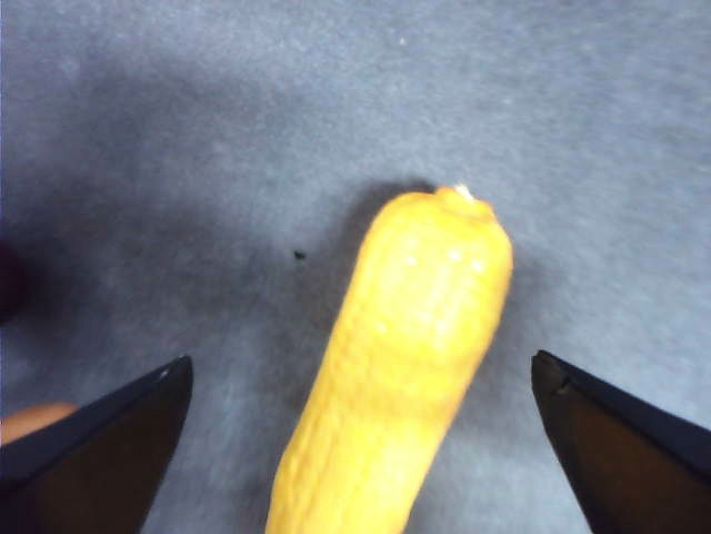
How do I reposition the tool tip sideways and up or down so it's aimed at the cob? 0.9 cm to the right / 0.8 cm up
